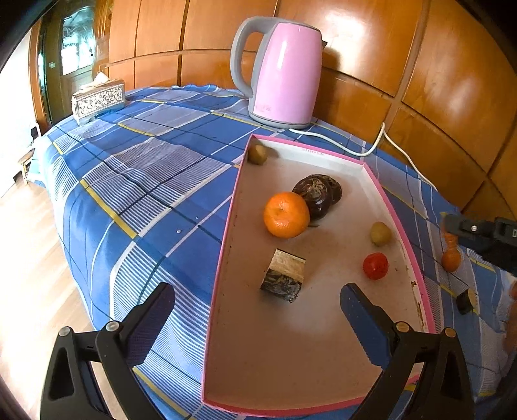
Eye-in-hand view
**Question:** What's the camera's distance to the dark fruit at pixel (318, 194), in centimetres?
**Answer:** 18.8 centimetres.

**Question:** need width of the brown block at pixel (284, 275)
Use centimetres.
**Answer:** 2.4 centimetres.

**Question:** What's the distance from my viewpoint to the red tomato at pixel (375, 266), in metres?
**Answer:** 0.154 metres.

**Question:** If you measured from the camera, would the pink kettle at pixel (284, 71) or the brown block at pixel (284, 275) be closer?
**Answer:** The brown block.

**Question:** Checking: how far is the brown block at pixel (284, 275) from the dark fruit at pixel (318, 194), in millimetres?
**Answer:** 100 millimetres.

